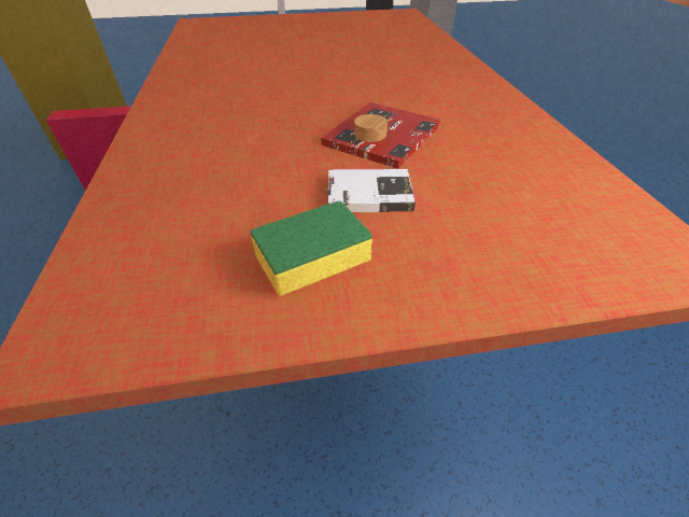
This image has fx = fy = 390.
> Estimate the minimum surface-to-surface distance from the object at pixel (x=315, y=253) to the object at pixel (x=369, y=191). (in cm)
2.5
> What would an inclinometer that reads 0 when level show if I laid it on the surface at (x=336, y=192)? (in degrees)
0
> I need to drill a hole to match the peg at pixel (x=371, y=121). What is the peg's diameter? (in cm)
5.1
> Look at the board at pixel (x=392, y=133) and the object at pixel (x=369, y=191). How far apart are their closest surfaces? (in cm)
2.4
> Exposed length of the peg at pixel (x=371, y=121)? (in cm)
2.1
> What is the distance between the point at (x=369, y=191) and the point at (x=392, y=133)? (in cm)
17.0
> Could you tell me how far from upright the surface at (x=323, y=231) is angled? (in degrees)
90
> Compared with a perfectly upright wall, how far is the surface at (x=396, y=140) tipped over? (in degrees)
90
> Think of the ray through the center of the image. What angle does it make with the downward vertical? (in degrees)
46
